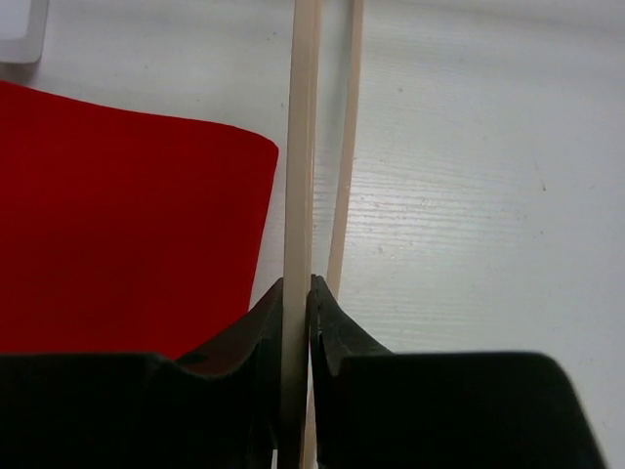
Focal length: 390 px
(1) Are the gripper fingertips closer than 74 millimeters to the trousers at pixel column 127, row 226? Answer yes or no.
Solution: No
